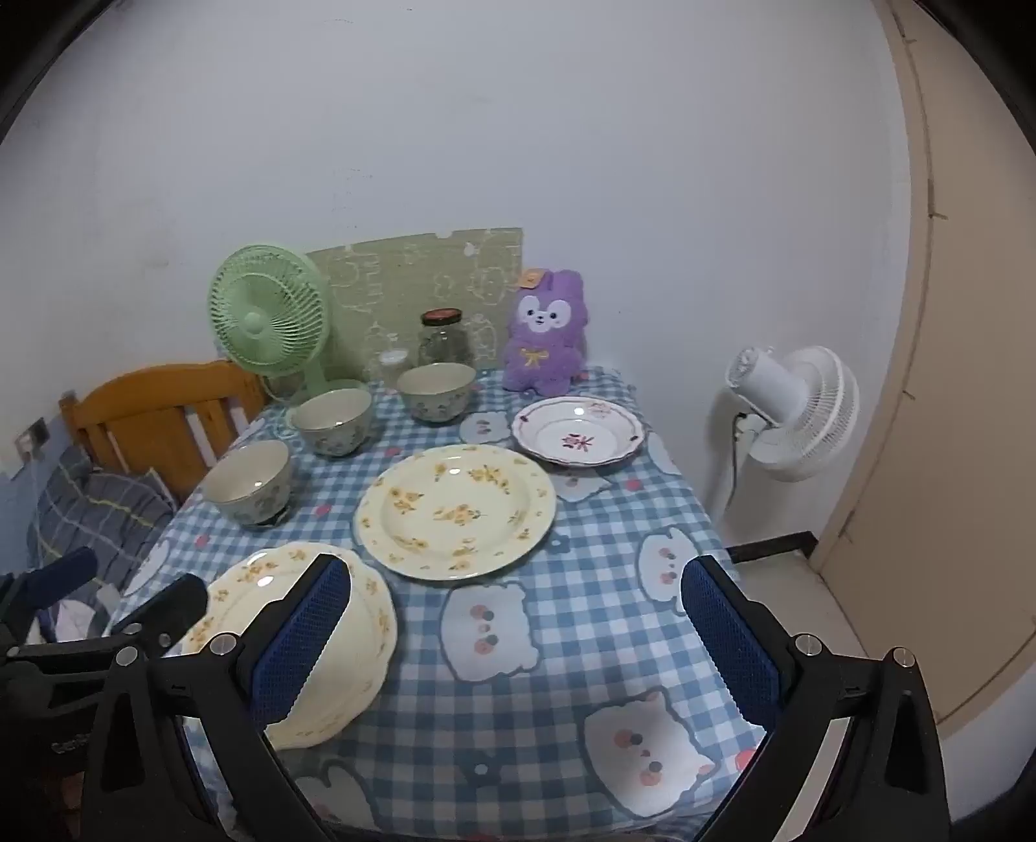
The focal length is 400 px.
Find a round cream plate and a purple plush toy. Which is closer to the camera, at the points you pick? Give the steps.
Round cream plate: at (347, 676), depth ≈ 25.3 cm
Purple plush toy: at (541, 355), depth ≈ 63.9 cm
Compare the depths: 25.3 < 63.9
Answer: round cream plate
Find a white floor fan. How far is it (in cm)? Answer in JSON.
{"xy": [803, 399], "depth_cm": 60.2}
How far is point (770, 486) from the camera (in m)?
1.009
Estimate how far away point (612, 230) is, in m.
0.636
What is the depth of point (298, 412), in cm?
52.0
